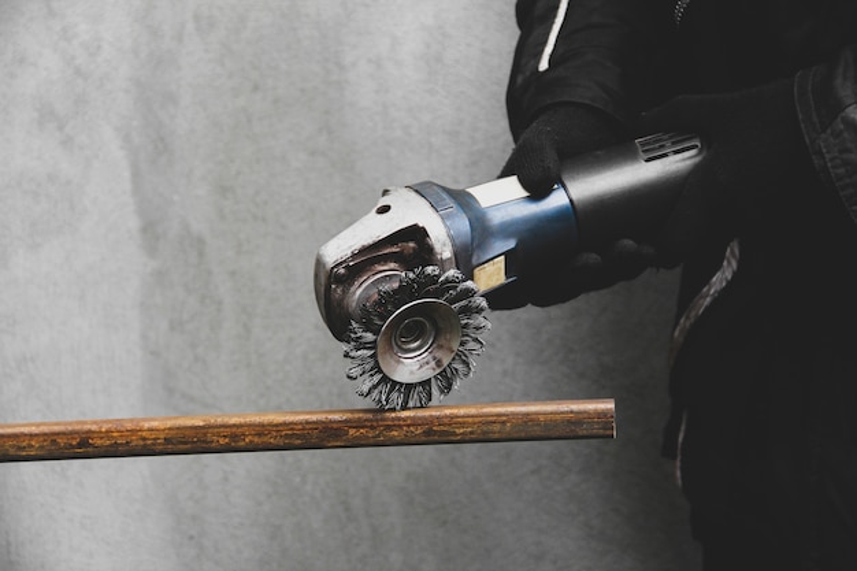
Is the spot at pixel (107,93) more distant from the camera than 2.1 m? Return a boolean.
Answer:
False
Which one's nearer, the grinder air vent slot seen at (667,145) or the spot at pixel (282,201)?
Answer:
grinder air vent slot seen at (667,145)
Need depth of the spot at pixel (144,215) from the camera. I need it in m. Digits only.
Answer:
1.29
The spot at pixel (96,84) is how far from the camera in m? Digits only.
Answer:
1.28
